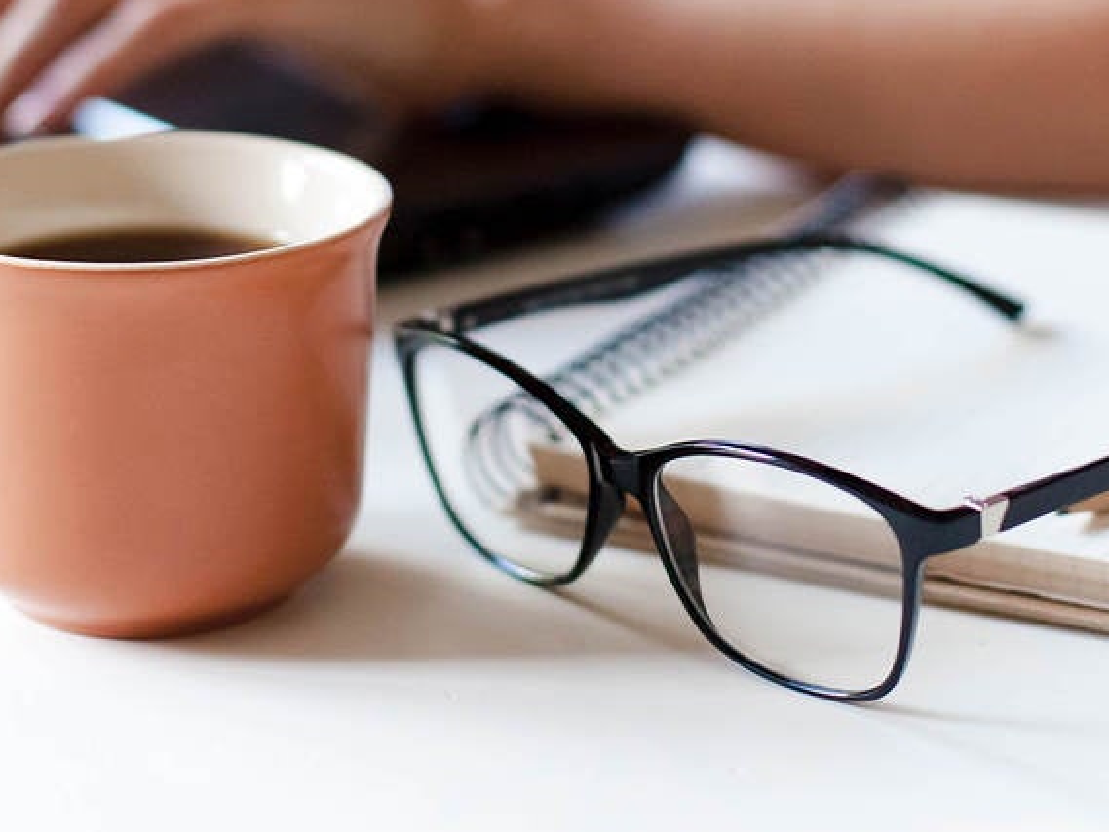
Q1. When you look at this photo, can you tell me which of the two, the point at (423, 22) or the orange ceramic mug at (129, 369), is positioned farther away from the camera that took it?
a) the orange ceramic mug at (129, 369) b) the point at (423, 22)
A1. b

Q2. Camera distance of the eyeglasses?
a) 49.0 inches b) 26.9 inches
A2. b

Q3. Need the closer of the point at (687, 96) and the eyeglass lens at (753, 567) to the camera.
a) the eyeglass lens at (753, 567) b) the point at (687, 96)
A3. a

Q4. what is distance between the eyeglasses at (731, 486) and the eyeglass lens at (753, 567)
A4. 0.6 inches

